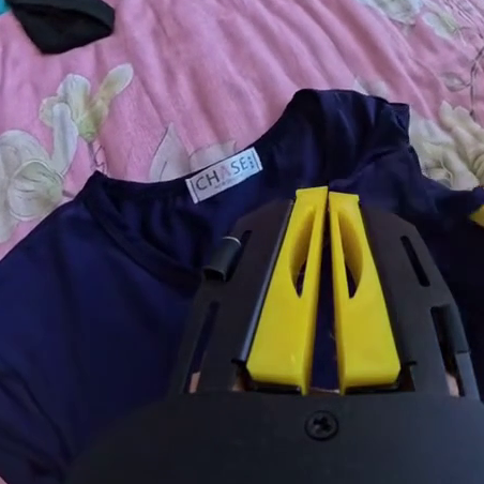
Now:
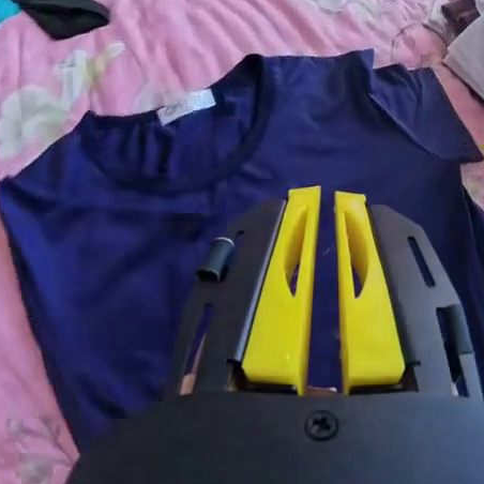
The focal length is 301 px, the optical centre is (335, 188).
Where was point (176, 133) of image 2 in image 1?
[213, 219]
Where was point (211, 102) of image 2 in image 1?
[258, 168]
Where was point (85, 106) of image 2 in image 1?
[87, 167]
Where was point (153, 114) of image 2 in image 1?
[180, 185]
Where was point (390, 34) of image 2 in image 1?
[469, 58]
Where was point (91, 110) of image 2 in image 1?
[98, 173]
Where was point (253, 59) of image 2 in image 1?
[313, 103]
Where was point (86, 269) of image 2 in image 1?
[116, 401]
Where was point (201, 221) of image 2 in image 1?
hidden
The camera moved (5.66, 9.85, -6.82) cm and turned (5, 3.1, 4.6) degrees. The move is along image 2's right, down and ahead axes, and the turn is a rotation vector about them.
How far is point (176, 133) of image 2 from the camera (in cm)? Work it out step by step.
Same point in image 1: (213, 219)
Lens distortion: too large to triangulate
Estimated depth ~ 25.9 cm
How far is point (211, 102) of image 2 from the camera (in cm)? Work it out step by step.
Same point in image 1: (258, 168)
Lens distortion: too large to triangulate
Estimated depth ~ 28.8 cm
